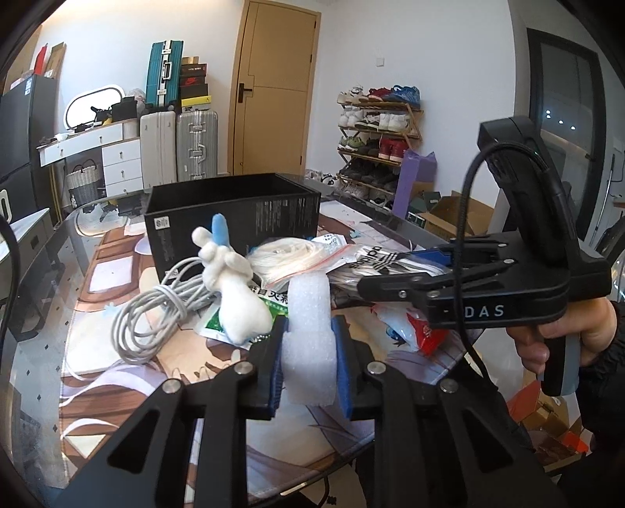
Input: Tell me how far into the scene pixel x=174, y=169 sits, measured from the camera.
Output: 1.591 metres.
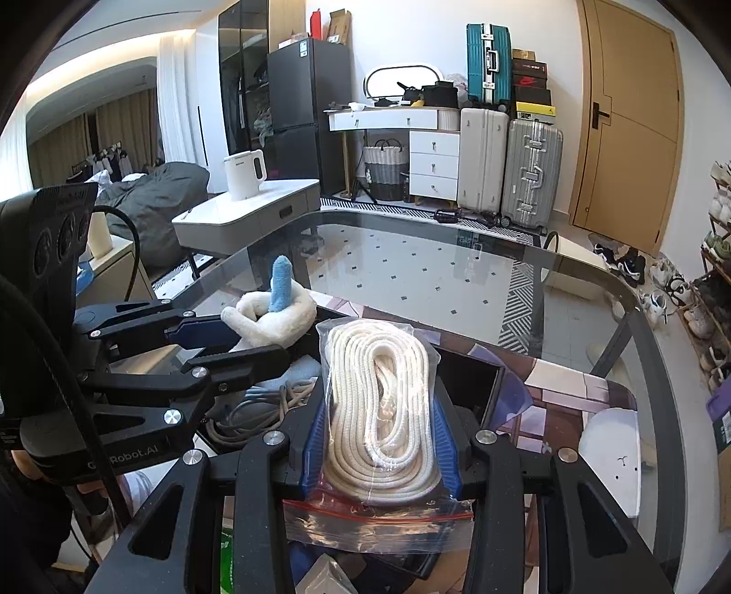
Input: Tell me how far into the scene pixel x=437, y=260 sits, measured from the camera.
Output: 0.425 metres.
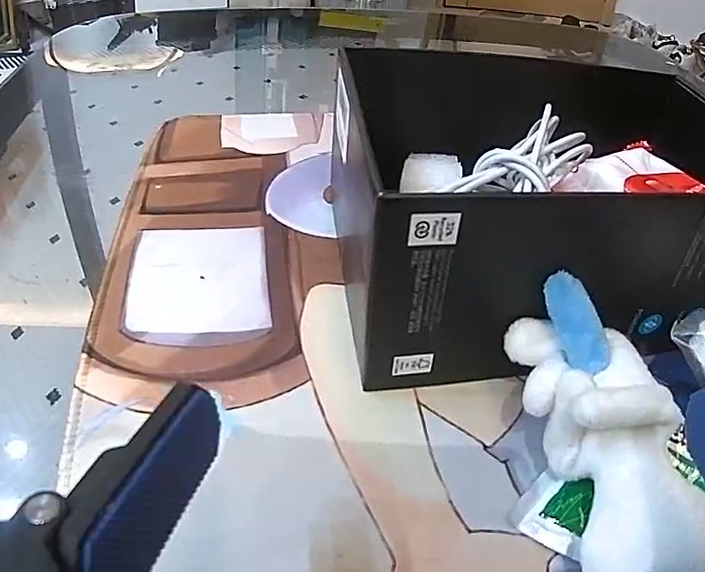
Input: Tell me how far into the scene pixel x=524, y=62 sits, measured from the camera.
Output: 0.231 metres.
